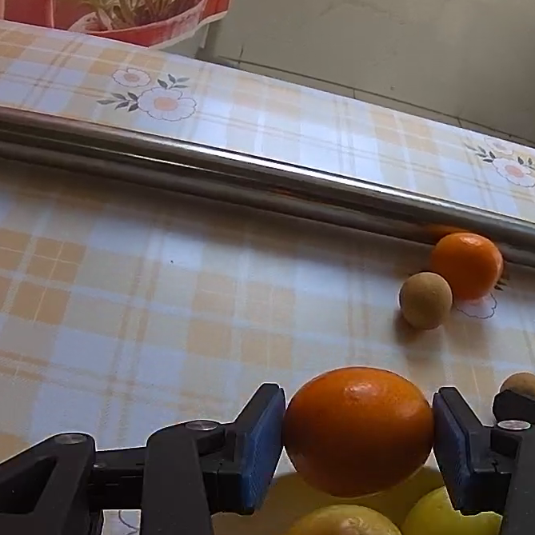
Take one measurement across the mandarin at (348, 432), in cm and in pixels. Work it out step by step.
True size ≈ 3.4 cm
Edge pixels: (289, 455), (428, 403)
Size in the image = √((428 - 289)² + (455 - 403)²) = 148 px
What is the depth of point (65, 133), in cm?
28.1
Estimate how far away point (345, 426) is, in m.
0.12
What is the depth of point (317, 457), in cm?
12.6
